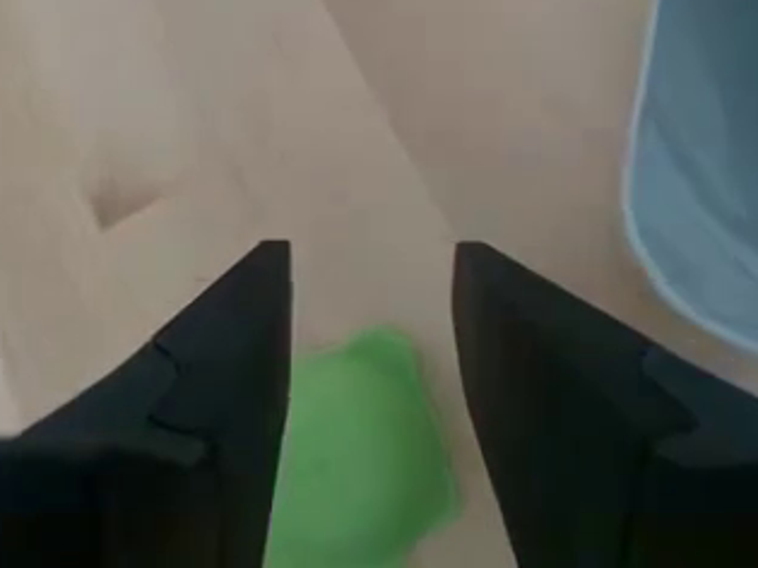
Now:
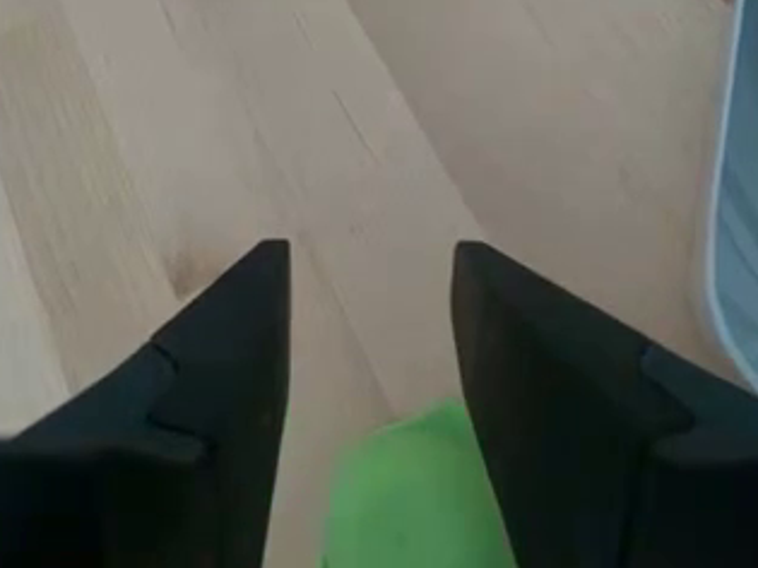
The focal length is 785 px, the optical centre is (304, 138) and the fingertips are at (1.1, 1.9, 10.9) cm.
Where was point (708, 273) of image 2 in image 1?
[627, 199]
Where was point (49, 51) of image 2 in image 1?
out of view
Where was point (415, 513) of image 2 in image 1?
[339, 438]
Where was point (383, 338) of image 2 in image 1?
[312, 268]
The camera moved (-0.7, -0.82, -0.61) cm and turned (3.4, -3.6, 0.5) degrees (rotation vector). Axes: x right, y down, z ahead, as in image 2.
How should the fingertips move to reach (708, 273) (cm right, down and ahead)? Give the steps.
Same point in image 1: (627, 199)
Lens distortion: small
Without the rotation = (627, 199) rotated by (-3.4, 3.6, -0.5) degrees = (689, 245)
Shift in y = 245 - 273 = -28 px
Pixels from centre = 245 - 138 = 107 px
Depth = (focal length · move down - pixels from centre · move ahead) / shift = (785 · (-0.82) - 107 · (-0.61)) / (-28) = (-643.7 - (-65.27)) / (-28) = -578.43 / (-28) = 20.7 cm
Right of the camera = (x - centre x) · depth / focal length = (708 - 304) · 20.7 / 785 = 10.7 cm
Down from the camera = (y - centre y) · depth / focal length = (273 - 138) · 20.7 / 785 = 3.6 cm
Offset = (right, down, depth) - fingertips = (10.7, 3.6, 20.7) - (1.1, 1.9, 10.9) = (9.6, 1.7, 9.8) cm
Would the fingertips close on that exact spot? no
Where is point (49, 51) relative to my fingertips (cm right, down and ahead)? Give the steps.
Same point in image 1: out of view, so can't triangulate
Depth by eye ≈ 29.6 cm
Right of the camera = (x - centre x) · depth / focal length = (49 - 304) · 29.6 / 785 = -9.6 cm
Down from the camera = (y - centre y) · depth / focal length = (51 - 138) · 29.6 / 785 = -3.3 cm
Offset = (right, down, depth) - fingertips = (-9.6, -3.3, 29.6) - (1.1, 1.9, 10.9) = (-10.7, -5.2, 18.7) cm
Would the fingertips close on that exact spot? no
